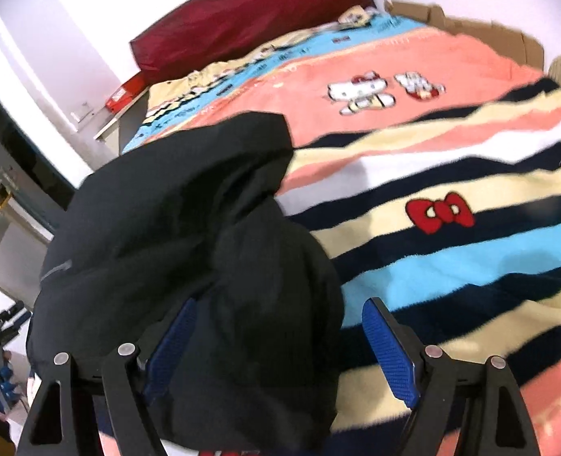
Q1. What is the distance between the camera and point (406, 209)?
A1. 9.6 inches

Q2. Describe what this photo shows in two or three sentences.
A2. A black piece of fabric, which looks like a garment, lies on colourful striped bedding with cartoon cat and bow prints. A dark red cloth item is at the top, and black gripper fingers reach in from the bottom edge.

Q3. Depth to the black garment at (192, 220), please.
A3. 7.1 inches

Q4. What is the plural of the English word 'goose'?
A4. Geese

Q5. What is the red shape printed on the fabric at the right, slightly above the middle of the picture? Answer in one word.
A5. Bow

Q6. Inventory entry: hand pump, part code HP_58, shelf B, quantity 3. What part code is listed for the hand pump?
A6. HP_58

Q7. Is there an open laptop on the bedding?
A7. No, there isn't.

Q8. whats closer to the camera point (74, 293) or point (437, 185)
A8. point (74, 293)

